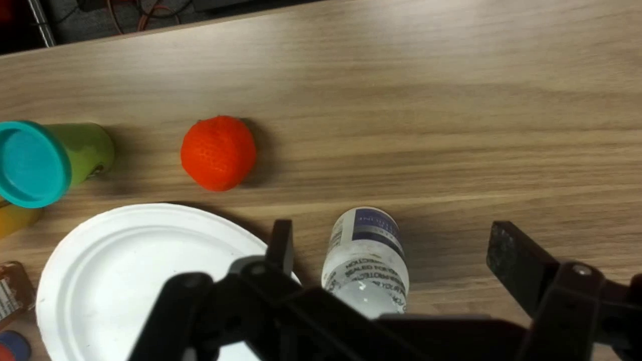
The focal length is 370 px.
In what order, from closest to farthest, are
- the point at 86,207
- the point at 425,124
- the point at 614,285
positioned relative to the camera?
the point at 614,285 → the point at 425,124 → the point at 86,207

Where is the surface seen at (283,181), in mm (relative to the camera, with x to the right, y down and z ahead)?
(-27, -1, 253)

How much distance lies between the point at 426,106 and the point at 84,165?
215mm

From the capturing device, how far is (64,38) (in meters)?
1.373

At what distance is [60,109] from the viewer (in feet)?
0.848

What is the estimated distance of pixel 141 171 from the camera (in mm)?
264

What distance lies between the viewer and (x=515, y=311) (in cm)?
25.6

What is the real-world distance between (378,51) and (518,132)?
0.099m

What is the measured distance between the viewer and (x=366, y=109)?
23.4 cm

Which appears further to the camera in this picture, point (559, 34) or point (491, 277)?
point (491, 277)

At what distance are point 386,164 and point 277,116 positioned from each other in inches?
3.09

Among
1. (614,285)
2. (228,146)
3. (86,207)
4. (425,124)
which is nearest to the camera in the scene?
(614,285)

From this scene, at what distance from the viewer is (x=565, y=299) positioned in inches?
3.69

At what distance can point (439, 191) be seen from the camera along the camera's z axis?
242 millimetres

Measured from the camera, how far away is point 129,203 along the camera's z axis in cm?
27.2

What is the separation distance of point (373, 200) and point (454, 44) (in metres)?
0.108

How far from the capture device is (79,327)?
0.956 ft

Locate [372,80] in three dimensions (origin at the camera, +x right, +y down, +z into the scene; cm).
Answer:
(3.1, -6.4, 22.9)

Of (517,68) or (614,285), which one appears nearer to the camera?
(614,285)

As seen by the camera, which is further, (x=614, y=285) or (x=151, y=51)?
(x=151, y=51)

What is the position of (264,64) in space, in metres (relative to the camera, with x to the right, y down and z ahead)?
(-0.037, -0.076, 0.235)

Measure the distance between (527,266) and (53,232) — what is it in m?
0.322

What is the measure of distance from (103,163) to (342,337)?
23.3 centimetres
